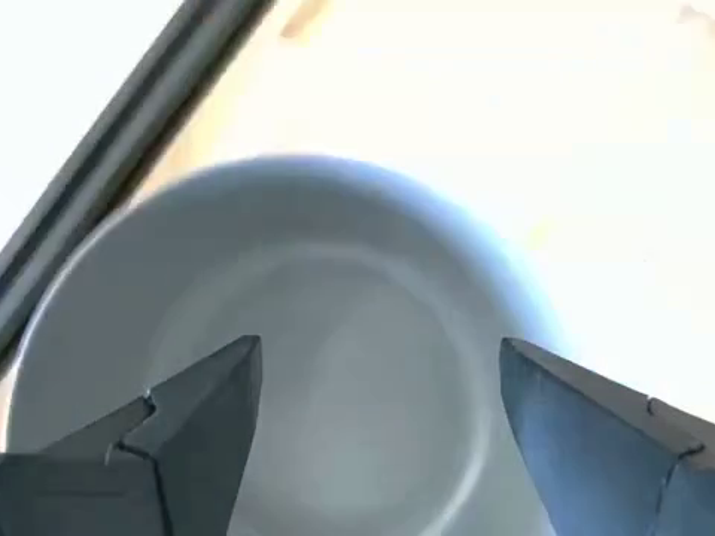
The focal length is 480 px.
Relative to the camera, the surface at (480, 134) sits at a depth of 18 cm.
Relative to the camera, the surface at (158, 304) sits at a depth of 18 cm.
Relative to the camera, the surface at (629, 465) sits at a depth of 7 cm.
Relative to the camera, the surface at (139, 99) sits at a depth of 18 cm.
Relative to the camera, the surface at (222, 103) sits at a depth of 19 cm.
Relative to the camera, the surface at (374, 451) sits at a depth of 18 cm.
